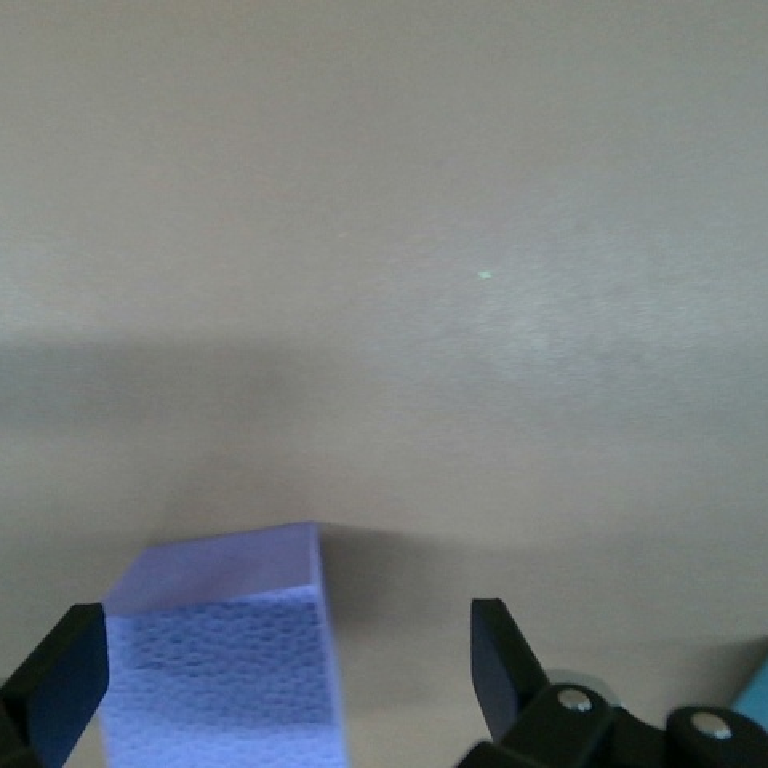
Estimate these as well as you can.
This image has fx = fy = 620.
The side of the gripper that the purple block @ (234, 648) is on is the left.
